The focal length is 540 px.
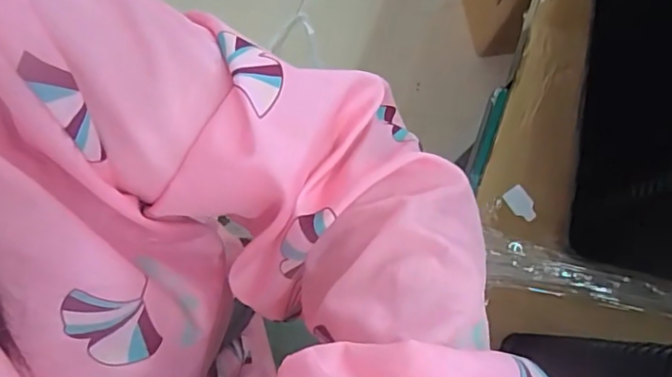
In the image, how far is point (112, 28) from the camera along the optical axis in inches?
6.88

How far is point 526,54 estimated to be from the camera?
0.466 metres

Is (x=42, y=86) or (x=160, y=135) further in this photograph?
(x=160, y=135)

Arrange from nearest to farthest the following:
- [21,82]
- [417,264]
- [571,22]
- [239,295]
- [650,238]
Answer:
[21,82]
[417,264]
[239,295]
[650,238]
[571,22]

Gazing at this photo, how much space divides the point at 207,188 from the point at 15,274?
0.070 meters

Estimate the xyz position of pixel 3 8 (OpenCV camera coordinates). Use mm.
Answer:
(-92, -50, 144)

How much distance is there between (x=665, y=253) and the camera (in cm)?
44.0

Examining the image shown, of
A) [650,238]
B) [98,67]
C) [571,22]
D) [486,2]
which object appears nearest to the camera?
[98,67]

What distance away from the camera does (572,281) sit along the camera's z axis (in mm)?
396

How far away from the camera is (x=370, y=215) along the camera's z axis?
207 millimetres

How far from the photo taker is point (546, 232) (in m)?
0.428

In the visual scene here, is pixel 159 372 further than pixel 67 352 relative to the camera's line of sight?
Yes

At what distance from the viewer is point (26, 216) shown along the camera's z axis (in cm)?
15.8

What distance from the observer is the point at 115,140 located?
0.591 ft

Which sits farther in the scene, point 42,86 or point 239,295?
point 239,295

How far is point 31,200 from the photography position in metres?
0.157

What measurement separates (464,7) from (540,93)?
987 millimetres

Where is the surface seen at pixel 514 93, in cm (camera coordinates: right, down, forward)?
(14.8, -7.9, 45.5)

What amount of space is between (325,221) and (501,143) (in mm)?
278

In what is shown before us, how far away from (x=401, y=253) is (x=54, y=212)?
0.383 ft

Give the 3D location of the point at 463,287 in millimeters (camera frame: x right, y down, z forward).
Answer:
(43, 34, 187)

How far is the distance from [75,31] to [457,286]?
0.151m
